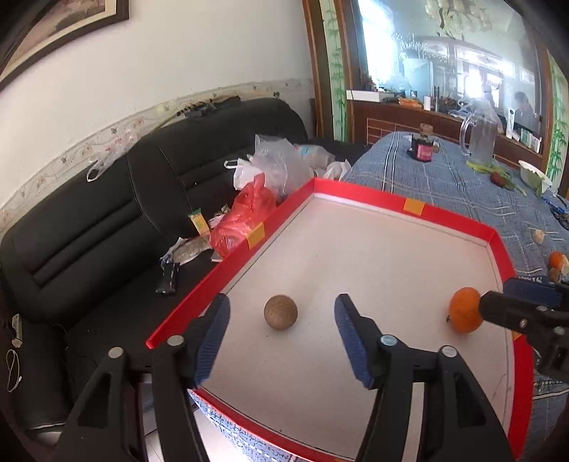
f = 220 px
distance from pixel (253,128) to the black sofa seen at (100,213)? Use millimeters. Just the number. 820
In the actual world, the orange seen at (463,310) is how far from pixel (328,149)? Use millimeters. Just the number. 1212
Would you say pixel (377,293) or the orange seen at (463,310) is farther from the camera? pixel (377,293)
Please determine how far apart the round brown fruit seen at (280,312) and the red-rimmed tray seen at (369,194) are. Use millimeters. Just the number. 190
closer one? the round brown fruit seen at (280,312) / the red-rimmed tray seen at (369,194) round brown fruit
